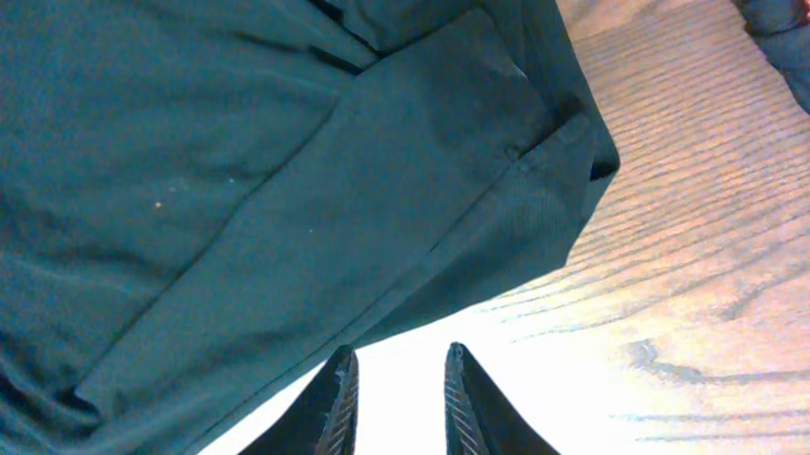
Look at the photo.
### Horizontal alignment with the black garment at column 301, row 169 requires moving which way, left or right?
Left, that's it.

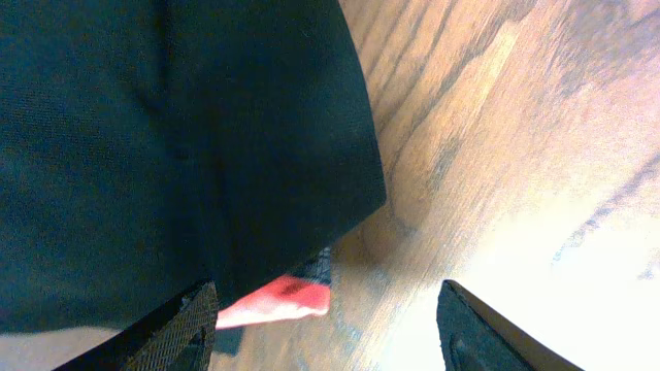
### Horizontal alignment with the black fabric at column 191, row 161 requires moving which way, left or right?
Left, that's it.

